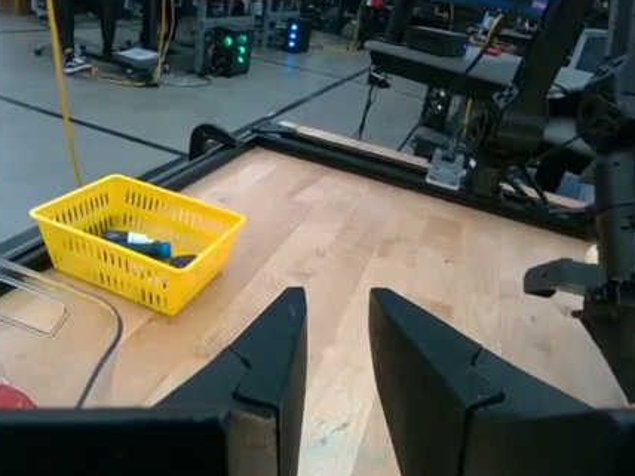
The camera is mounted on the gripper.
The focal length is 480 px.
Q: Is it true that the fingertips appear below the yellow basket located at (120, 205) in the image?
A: Yes
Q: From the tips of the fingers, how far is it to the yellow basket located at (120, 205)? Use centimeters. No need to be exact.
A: Around 42 cm
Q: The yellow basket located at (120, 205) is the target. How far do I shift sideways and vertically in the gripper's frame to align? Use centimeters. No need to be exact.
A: Left: 19 cm, down: 10 cm
